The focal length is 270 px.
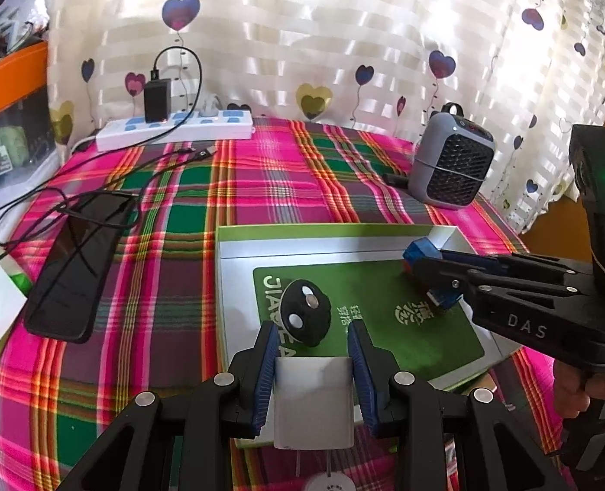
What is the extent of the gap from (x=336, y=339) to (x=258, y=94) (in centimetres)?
43.7

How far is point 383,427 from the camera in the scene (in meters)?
0.061

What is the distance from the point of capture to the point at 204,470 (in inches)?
1.59

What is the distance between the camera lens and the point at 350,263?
0.232 meters

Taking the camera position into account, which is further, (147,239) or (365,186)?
(365,186)

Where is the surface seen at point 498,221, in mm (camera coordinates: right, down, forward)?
(349, -47, 382)

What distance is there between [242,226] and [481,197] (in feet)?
1.559

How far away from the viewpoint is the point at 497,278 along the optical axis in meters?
0.114

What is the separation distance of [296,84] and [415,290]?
1.346 feet

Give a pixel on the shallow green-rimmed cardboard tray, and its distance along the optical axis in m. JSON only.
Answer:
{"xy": [242, 242], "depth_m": 0.202}

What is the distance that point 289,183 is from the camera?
0.302 meters

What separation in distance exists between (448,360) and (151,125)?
1.540 ft

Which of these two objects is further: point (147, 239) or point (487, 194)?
point (487, 194)

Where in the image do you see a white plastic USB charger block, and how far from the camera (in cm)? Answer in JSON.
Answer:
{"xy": [312, 402], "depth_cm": 9.3}

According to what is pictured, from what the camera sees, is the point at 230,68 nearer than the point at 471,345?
No

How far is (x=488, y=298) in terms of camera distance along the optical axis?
9.9 centimetres

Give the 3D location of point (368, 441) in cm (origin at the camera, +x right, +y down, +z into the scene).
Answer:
(4.1, 12.2, 13.0)

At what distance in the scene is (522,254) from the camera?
6.09 inches

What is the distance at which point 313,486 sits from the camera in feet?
0.308
